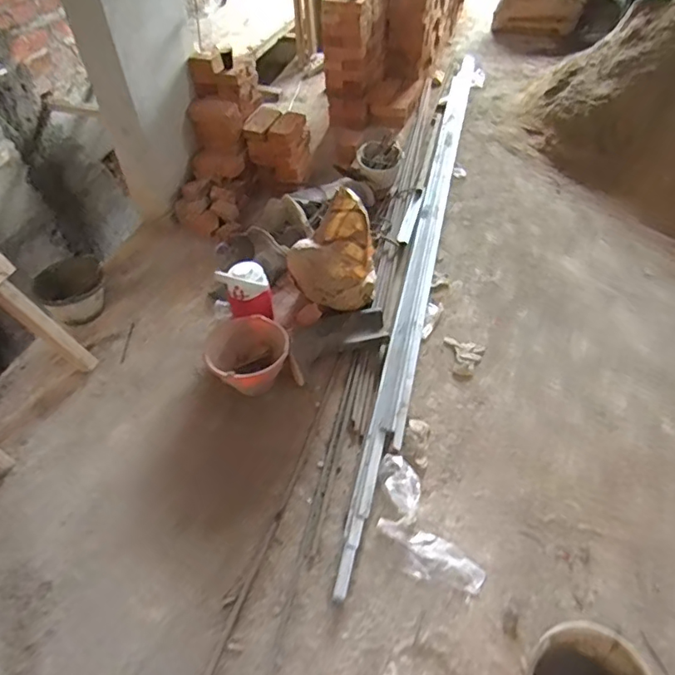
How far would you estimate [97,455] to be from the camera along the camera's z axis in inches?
63.69

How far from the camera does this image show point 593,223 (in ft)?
7.857

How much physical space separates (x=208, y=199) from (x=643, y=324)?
1.863 m

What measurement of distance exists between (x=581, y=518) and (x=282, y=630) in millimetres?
849

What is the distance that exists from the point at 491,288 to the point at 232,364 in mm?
1066

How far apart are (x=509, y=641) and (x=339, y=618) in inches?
15.90

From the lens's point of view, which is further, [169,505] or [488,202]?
[488,202]

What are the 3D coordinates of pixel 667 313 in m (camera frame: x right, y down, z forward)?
(1.236, -0.089, 1.963)

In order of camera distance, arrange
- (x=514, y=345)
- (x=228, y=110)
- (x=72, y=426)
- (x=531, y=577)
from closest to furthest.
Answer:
(x=531, y=577) → (x=72, y=426) → (x=514, y=345) → (x=228, y=110)

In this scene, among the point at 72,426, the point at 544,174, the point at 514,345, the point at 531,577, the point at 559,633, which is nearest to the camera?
the point at 559,633

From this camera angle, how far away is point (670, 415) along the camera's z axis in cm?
166.4

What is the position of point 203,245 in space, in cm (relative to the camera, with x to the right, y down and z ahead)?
(-57.3, -39.2, 223.5)

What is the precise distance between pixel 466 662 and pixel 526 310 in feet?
4.037

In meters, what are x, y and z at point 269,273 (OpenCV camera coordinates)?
(-0.275, -0.258, 2.128)

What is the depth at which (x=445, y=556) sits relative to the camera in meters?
1.359

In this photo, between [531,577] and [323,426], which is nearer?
[531,577]

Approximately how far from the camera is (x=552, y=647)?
114.3 cm

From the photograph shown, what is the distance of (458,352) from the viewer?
1.836m

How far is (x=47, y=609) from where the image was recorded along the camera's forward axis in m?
1.326

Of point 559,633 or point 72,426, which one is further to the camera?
point 72,426

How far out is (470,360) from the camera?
71.49 inches

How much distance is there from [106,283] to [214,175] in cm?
68.8

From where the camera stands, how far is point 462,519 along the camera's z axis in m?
1.440
